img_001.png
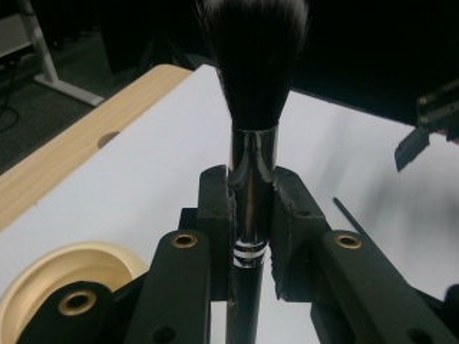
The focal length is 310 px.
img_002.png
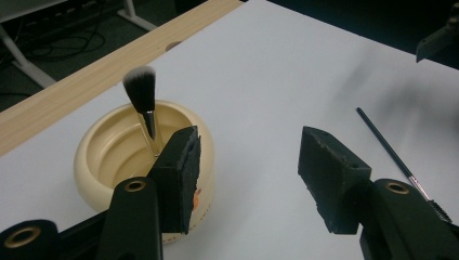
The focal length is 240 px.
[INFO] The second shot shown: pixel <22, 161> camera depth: 26 centimeters.
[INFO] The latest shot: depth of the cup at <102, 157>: 19 centimeters.
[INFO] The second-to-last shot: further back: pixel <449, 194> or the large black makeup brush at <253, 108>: Pixel <449, 194>.
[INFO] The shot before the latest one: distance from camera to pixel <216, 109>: 51 centimeters.
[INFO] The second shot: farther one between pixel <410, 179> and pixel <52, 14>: Pixel <52, 14>.
